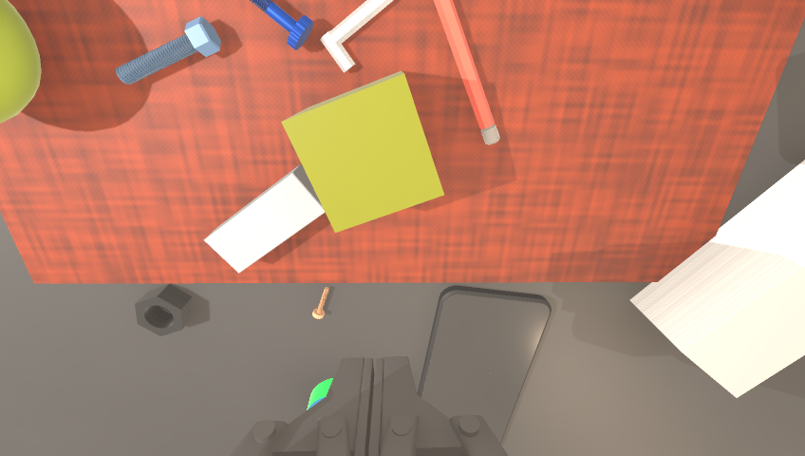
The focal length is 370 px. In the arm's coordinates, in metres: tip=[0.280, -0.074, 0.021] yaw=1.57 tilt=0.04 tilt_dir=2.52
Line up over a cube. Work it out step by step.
Cube: at (365, 152)
Where the gripper would land: (383, 225)
Offset right in the picture ~ -0.003 m
Offset up in the picture ~ 0.053 m
Picture right, in the arm's axes = (cos(yaw), sin(yaw)) = (cos(1.57), sin(1.57)) = (0.001, 1.000)
Picture up, in the arm's axes = (-sin(yaw), cos(yaw)) = (-1.000, 0.001)
Move = offset right * picture right + offset up * picture up = -0.003 * (0.001, 1.000) + 0.053 * (-1.000, 0.001) = (-0.053, -0.003) m
New position = tip + move = (0.280, -0.074) + (-0.053, -0.003) = (0.227, -0.077) m
Distance to move = sqrt((-0.053)**2 + (-0.003)**2) = 0.053 m
Lined up before the move (within 0.02 m)? 0.053 >= 0.02, so no
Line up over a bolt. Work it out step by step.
Bolt: at (319, 310)
Where the gripper would land: (383, 225)
Offset right in the picture ~ -0.042 m
Offset up in the picture ~ -0.054 m
Picture right, in the arm's axes = (cos(yaw), sin(yaw)) = (cos(1.57), sin(1.57)) = (0.001, 1.000)
Picture up, in the arm's axes = (-sin(yaw), cos(yaw)) = (-1.000, 0.001)
Move = offset right * picture right + offset up * picture up = -0.042 * (0.001, 1.000) + (-0.054) * (-1.000, 0.001) = (0.054, -0.042) m
New position = tip + move = (0.280, -0.074) + (0.054, -0.042) = (0.334, -0.116) m
Distance to move = sqrt(0.054**2 + (-0.042)**2) = 0.068 m
Lined up before the move (within 0.02 m)? 0.068 >= 0.02, so no
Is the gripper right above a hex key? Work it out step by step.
Hex key: at (348, 29)
Where the gripper would land: (383, 225)
Offset right in the picture ~ -0.010 m
Offset up in the picture ~ 0.098 m
Picture right, in the arm's axes = (cos(yaw), sin(yaw)) = (cos(1.57), sin(1.57)) = (0.001, 1.000)
Picture up, in the arm's axes = (-sin(yaw), cos(yaw)) = (-1.000, 0.001)
Move = offset right * picture right + offset up * picture up = -0.010 * (0.001, 1.000) + 0.098 * (-1.000, 0.001) = (-0.098, -0.010) m
New position = tip + move = (0.280, -0.074) + (-0.098, -0.010) = (0.182, -0.084) m
Distance to move = sqrt((-0.098)**2 + (-0.010)**2) = 0.099 m
Lined up (within 0.02 m)? 0.099 >= 0.02, so no
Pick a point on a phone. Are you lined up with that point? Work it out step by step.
Phone: at (481, 352)
Where the gripper would land: (383, 225)
Offset right in the picture ~ 0.061 m
Offset up in the picture ~ -0.091 m
Picture right, in the arm's axes = (cos(yaw), sin(yaw)) = (cos(1.57), sin(1.57)) = (0.001, 1.000)
Picture up, in the arm's axes = (-sin(yaw), cos(yaw)) = (-1.000, 0.001)
Move = offset right * picture right + offset up * picture up = 0.061 * (0.001, 1.000) + (-0.091) * (-1.000, 0.001) = (0.091, 0.061) m
New position = tip + move = (0.280, -0.074) + (0.091, 0.061) = (0.371, -0.013) m
Distance to move = sqrt(0.091**2 + 0.061**2) = 0.110 m
Lined up (within 0.02 m)? 0.110 >= 0.02, so no
